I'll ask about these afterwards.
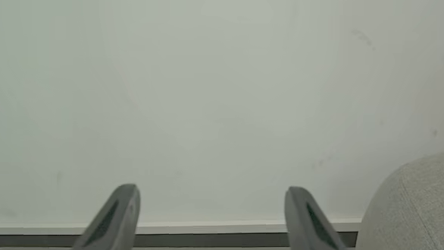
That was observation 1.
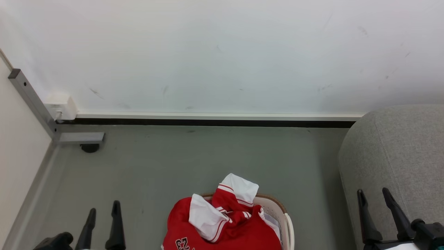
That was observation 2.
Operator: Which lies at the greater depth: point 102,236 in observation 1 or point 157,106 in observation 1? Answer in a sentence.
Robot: As for point 102,236 in observation 1 and point 157,106 in observation 1, the farther away is point 157,106 in observation 1.
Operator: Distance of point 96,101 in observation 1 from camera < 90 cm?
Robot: Yep
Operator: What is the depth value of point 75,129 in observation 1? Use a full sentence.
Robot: The distance from the camera to point 75,129 in observation 1 comes out to 75 cm.
